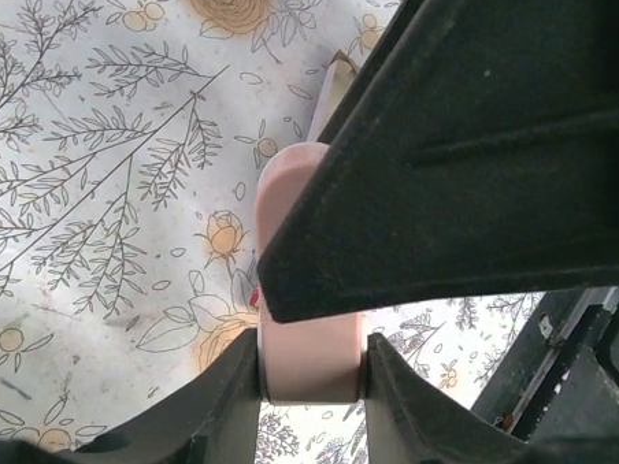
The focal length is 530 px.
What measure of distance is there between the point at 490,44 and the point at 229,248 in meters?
0.173

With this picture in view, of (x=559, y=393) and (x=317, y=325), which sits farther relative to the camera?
(x=559, y=393)

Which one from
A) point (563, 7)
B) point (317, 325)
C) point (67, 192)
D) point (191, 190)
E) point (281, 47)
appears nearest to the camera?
point (563, 7)

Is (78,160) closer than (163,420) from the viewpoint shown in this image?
No

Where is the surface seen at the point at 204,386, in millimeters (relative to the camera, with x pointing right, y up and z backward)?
(-20, -30, -101)

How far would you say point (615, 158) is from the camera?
0.252 feet

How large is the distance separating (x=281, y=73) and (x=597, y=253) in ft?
0.685

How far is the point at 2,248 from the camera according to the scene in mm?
198

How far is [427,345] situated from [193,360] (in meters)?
0.119

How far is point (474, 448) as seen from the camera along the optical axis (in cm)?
6.8

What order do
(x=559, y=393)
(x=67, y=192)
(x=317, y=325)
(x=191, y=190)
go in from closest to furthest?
(x=317, y=325) → (x=67, y=192) → (x=191, y=190) → (x=559, y=393)

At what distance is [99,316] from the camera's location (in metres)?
0.206

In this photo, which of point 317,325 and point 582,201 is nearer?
point 582,201

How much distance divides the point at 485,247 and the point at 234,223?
0.165 m

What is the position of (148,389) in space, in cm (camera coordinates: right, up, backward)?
(-6.4, -6.2, -20.8)

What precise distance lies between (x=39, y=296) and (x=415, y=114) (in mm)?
172

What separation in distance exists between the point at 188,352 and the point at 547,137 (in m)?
0.176

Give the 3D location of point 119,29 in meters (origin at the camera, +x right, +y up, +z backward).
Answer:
(-0.080, 0.085, -0.234)

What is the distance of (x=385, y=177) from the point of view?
3.26 inches

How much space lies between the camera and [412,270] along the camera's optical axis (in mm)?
87

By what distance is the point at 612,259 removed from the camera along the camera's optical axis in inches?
2.99

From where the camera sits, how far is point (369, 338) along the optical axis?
0.446 feet

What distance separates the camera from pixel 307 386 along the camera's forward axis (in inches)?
4.87
